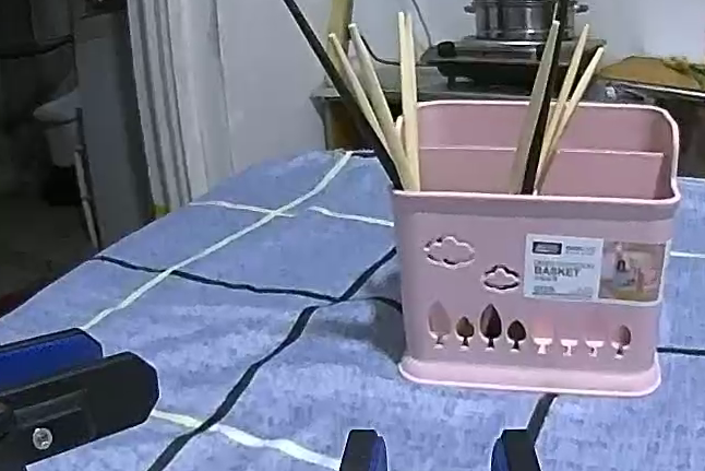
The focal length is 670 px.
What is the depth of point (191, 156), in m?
1.316
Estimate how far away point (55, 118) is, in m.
2.304
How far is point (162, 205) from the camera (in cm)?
146.9
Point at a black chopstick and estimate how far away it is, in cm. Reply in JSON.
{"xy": [544, 104], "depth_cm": 33.5}
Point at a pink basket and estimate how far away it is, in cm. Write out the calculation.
Pixel: (520, 292)
Edges: (397, 244), (667, 250)
Size in the image = sqrt((667 - 397)**2 + (250 - 244)**2) = 270 px
Actual size ~ 13.6 cm
Distance from the camera = focal length * actual size / size in the image = 670 * 13.6 / 270 = 33.7 cm
